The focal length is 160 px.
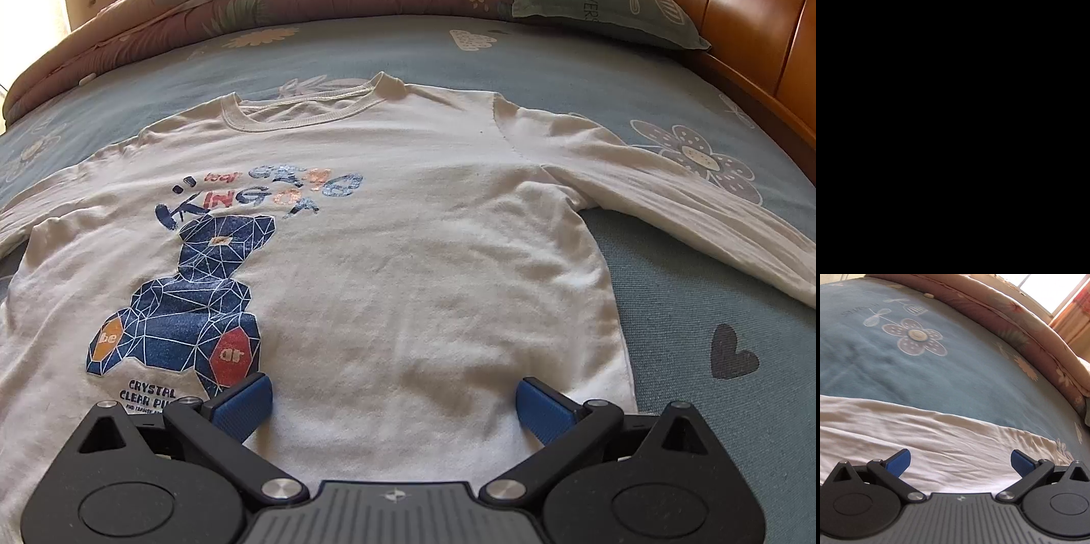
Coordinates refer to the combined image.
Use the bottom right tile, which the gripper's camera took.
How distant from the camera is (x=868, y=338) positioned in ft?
0.793

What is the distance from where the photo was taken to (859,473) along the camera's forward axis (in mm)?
78

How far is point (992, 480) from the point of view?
0.665 ft

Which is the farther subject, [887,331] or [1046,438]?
[1046,438]

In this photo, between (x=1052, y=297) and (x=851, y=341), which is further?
(x=1052, y=297)

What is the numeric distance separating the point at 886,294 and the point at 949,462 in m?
0.567

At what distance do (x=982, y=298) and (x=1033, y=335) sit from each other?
0.316 metres

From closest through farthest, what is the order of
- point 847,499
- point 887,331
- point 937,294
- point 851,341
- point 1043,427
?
point 847,499
point 851,341
point 887,331
point 1043,427
point 937,294

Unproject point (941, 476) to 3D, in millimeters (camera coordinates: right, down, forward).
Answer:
(-16, 78, 168)

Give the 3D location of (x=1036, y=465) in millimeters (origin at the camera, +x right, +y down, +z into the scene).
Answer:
(57, 39, 93)

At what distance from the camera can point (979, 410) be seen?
0.911 ft

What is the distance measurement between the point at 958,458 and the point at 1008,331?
69.2cm

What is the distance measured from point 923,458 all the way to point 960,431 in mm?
73

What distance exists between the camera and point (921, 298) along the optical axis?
19.65 inches

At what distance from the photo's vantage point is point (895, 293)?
0.434 metres

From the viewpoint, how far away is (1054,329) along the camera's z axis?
1.612m

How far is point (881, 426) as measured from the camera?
16.9cm

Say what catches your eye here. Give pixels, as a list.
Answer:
- bright window [1046, 292]
